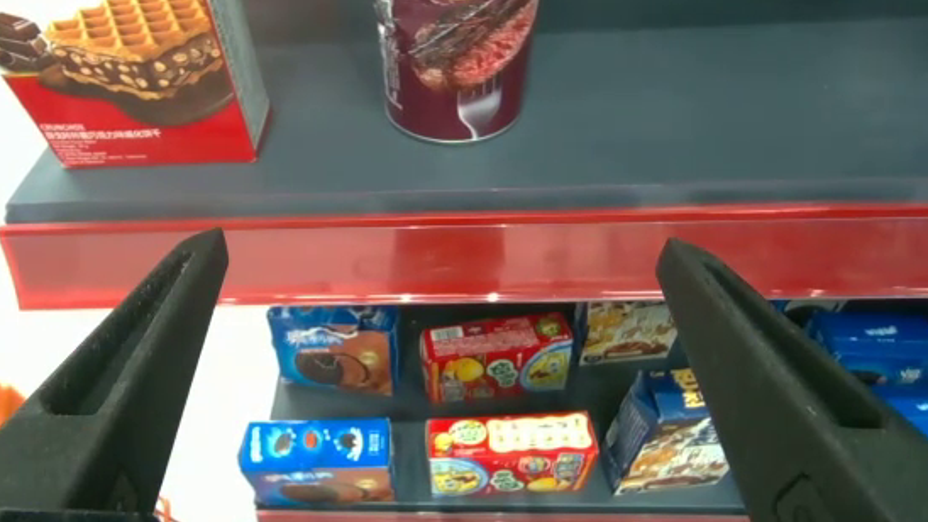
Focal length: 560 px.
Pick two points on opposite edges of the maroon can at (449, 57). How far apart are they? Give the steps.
Actual span ≈ 6.1 cm
Edges: (383, 57), (527, 57)
Span in pixels = 527 - 383 = 144 px
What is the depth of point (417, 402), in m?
0.600
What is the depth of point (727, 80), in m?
0.270
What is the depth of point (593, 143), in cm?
24.4
